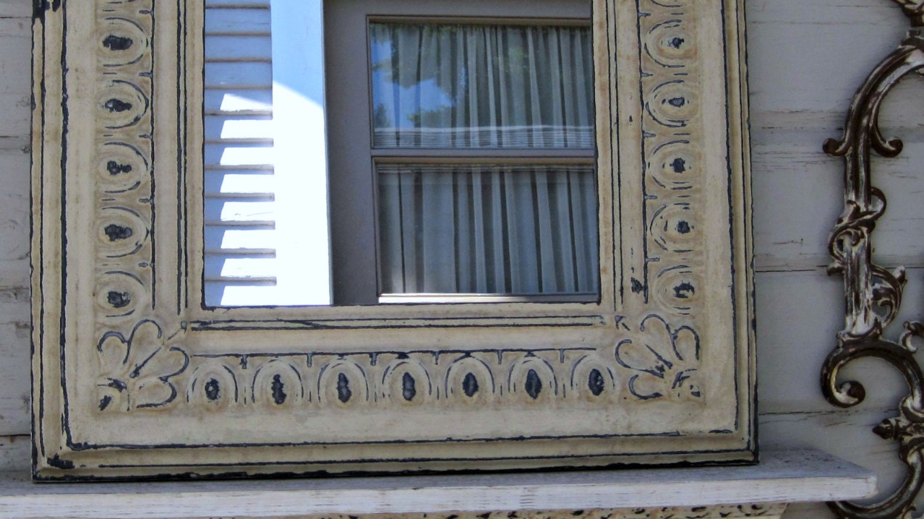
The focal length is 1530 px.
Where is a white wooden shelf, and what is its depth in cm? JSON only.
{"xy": [425, 489], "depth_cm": 124.6}
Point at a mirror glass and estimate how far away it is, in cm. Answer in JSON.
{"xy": [397, 110], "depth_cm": 132.8}
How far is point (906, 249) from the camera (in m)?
1.352
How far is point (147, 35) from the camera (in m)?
1.301
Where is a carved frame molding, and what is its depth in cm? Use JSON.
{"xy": [152, 123], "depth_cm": 129.4}
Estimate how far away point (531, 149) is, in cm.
132.9
